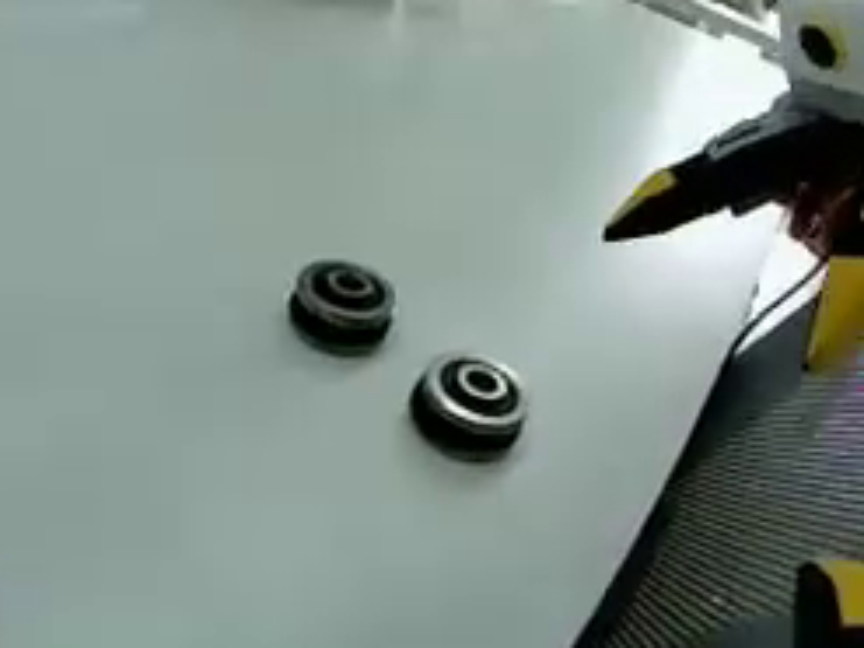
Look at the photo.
I need the width of the small metal wheel at (463, 401). Answer in centimetres. Roughly is fine. -> I'd estimate 4 centimeters.
From this vantage point, how far off is the small metal wheel at (463, 401)? Answer in centimetres. Roughly is fine. -> 27 centimeters.
